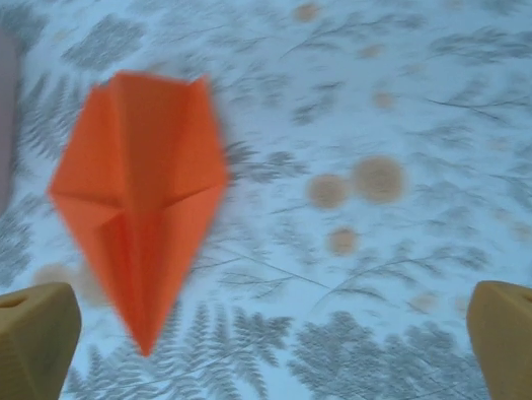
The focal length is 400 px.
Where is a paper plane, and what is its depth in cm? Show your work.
Location: (139, 184)
Endpoints: (58, 165), (207, 230)
Size in the image = √((207 - 58)² + (230 - 165)²) = 163 px
Actual size ≈ 12.2 cm
Depth = focal length × actual size / size in the image = 400 × 12.2 / 163 = 29.9 cm
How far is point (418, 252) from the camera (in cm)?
28.6
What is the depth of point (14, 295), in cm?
8.4
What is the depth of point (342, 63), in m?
0.34
